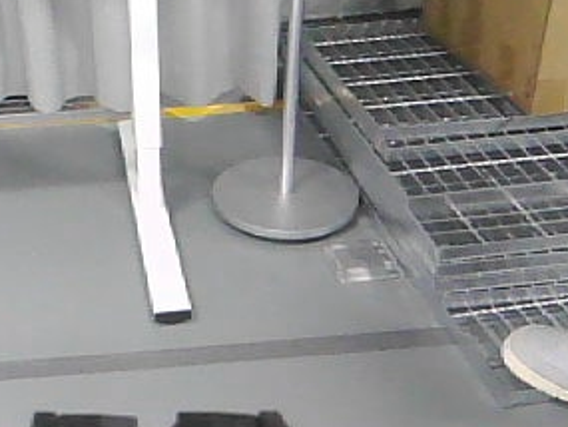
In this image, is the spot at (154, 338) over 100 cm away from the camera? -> Yes
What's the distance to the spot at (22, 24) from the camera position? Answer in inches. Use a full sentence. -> The distance from the camera to the spot at (22, 24) is 79.6 in.
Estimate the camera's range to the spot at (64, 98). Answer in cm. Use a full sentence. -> The distance from the camera to the spot at (64, 98) is 213.6 cm.
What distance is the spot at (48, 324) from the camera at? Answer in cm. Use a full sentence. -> The camera is separated from the spot at (48, 324) by 155.2 cm.
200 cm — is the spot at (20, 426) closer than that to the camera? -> Yes
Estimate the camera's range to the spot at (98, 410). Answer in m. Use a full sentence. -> From the lens, the spot at (98, 410) is about 1.333 m away.
